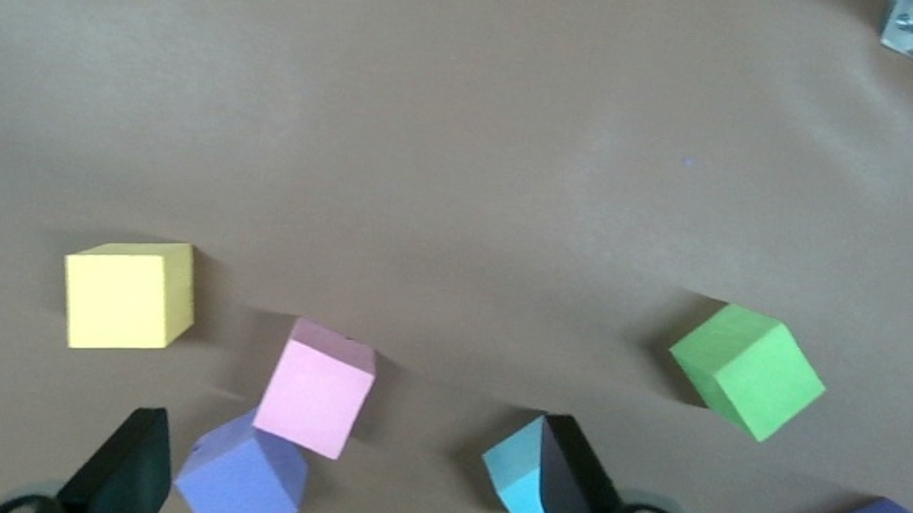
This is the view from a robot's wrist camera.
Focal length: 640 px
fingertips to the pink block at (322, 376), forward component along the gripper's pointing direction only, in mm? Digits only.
241
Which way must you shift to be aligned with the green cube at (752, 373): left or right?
right
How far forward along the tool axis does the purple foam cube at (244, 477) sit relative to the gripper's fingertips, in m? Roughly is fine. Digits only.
0.23
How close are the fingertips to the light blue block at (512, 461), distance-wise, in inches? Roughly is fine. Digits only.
13
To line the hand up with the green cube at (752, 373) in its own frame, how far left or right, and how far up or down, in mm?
252 to the right, 73 down
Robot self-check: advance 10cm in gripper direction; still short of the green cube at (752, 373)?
Yep.
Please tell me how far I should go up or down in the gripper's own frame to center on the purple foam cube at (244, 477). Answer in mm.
134 down
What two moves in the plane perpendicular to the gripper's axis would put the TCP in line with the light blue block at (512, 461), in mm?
93 to the right, 142 down
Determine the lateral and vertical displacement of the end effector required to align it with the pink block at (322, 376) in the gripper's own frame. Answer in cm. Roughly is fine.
4 to the left, 7 down
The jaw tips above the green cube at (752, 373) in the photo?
Nope.
